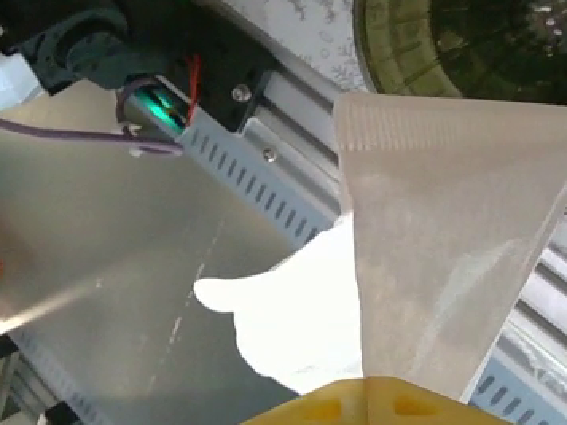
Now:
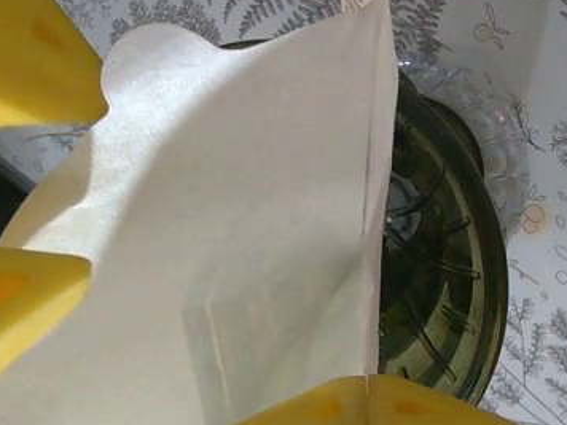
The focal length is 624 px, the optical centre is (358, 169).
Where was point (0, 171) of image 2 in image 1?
[232, 20]
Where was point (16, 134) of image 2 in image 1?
out of view
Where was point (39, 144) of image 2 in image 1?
out of view
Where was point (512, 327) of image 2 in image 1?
out of view
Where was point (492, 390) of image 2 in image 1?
out of view
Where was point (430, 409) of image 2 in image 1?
on the gripper
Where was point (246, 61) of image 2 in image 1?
moved
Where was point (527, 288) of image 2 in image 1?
out of view
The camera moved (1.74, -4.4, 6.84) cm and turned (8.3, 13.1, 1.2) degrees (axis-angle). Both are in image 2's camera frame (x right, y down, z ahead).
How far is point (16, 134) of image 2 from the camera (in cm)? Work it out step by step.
Same point in image 1: out of view, so can't triangulate
Depth ≈ 37.4 cm
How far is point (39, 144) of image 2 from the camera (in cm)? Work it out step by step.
Same point in image 1: out of view, so can't triangulate
Depth ≈ 36.9 cm
